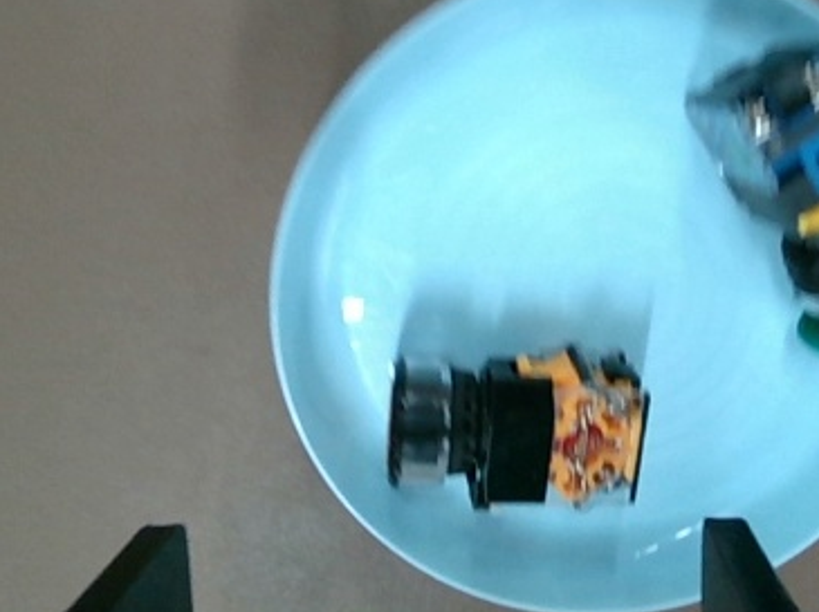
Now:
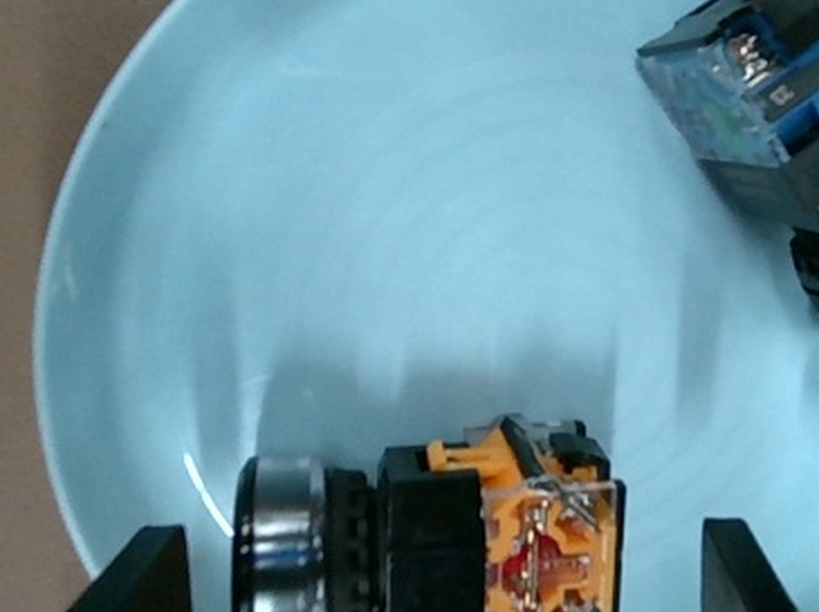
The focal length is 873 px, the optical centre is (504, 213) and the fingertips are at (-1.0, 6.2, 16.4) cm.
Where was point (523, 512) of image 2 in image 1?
[580, 405]
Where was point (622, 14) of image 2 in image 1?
[677, 69]
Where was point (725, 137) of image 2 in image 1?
[741, 166]
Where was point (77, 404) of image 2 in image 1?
[288, 310]
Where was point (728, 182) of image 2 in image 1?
[741, 194]
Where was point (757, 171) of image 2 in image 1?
[759, 191]
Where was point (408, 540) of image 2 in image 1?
[503, 419]
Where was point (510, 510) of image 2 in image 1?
[571, 403]
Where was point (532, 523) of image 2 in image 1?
[585, 414]
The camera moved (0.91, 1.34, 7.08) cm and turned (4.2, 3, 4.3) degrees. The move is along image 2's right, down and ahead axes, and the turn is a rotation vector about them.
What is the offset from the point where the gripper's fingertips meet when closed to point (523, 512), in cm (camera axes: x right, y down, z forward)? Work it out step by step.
In image 1: (580, 405)
Lens distortion: small
Without the rotation = (580, 405) rotated by (-4.2, -3, -4.3) degrees = (552, 468)
Parallax in y = 468 - 512 = -44 px
Pixels from centre = 468 - 213 = 255 px
Depth = (focal length · move down - pixels from centre · move ahead) / parallax = (873 · 1.34 - 255 · 7.08) / (-44) = (1169.82 - 1805.4) / (-44) = -635.58 / (-44) = 14.4 cm
Right of the camera = (x - centre x) · depth / focal length = (523 - 504) · 14.4 / 873 = 0.3 cm
Down from the camera = (y - centre y) · depth / focal length = (512 - 213) · 14.4 / 873 = 4.9 cm
From the fingertips = (right, down, depth) - fingertips = (0.3, 4.9, 14.4) - (-1.0, 6.2, 16.4) = (1.3, -1.3, -2.0) cm
Between the fingers? maybe
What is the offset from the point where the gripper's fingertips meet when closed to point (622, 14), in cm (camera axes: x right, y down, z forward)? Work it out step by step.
In image 1: (677, 69)
Lens distortion: small
Without the rotation = (677, 69) rotated by (-4.2, -3, -4.3) degrees = (620, 124)
Parallax in y = 124 - 14 = 110 px
Pixels from centre = 124 - 213 = -89 px
Depth = (focal length · move down - pixels from centre · move ahead) / parallax = (873 · 1.34 - (-89) · 7.08) / 110 = (1169.82 - (-630.12)) / 110 = 1799.94 / 110 = 16.4 cm
Right of the camera = (x - centre x) · depth / focal length = (622 - 504) · 16.4 / 873 = 2.2 cm
Down from the camera = (y - centre y) · depth / focal length = (14 - 213) · 16.4 / 873 = -3.7 cm
From the fingertips = (right, down, depth) - fingertips = (2.2, -3.7, 16.4) - (-1.0, 6.2, 16.4) = (3.2, -9.9, 0.0) cm
Between the fingers? no
